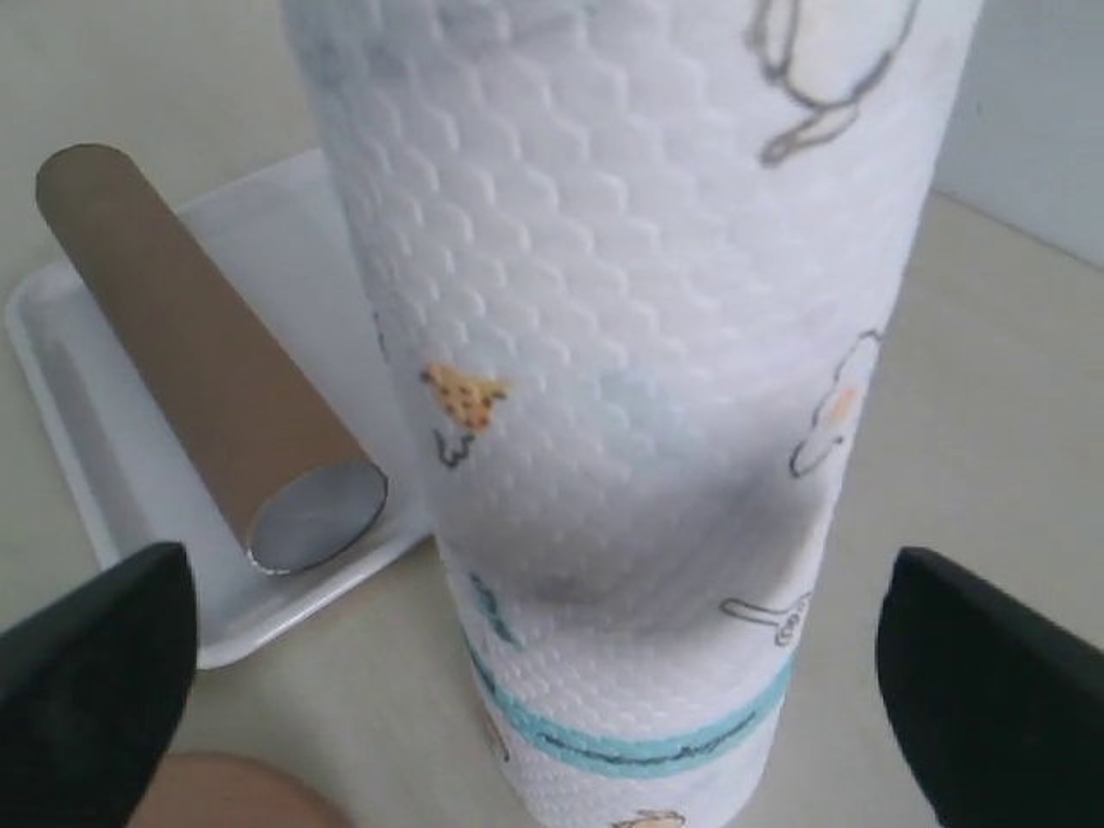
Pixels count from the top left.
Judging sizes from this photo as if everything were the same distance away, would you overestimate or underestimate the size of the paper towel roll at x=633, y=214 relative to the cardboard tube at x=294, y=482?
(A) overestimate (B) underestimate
A
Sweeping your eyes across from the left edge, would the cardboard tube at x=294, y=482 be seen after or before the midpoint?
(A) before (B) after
A
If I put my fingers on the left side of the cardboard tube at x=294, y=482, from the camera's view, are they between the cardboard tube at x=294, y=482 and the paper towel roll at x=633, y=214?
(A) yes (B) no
B
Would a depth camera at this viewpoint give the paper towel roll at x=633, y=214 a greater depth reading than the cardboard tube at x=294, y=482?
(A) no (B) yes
A
